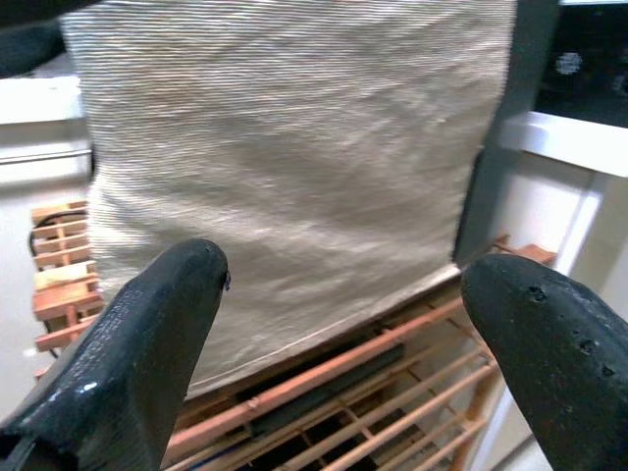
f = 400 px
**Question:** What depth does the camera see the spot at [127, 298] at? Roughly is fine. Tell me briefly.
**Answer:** About 67 mm from the camera.

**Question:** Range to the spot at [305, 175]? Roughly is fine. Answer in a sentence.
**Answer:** I'd say 257 mm.

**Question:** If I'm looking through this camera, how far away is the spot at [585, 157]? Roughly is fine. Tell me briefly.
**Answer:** Looks like 458 mm.

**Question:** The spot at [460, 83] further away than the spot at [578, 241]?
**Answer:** No

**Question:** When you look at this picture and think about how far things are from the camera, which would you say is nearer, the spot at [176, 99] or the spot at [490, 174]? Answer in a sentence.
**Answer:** The spot at [176, 99] is closer.

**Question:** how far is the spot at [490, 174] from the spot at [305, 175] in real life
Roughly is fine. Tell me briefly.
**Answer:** Around 233 mm.

